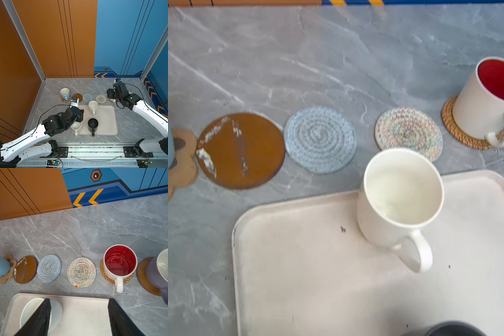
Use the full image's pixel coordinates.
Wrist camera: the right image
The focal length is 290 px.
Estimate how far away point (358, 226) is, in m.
0.37
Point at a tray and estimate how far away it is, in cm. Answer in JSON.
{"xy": [314, 292], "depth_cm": 32.6}
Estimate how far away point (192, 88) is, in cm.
42.4
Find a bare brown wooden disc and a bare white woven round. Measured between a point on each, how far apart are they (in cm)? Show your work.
Bare brown wooden disc: pixel (243, 151), depth ≈ 37.9 cm
Bare white woven round: pixel (407, 132), depth ≈ 44.6 cm
Difference in the image plane ≈ 22.9 cm
Depth difference = 44.6 − 37.9 = 6.7 cm
Total distance = √(difference in the image plane² + depth difference²) = √(22.9² + 6.7²) = 23.9 cm
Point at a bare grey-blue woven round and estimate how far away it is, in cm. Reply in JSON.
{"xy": [319, 140], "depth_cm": 41.2}
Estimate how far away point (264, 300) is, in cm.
31.4
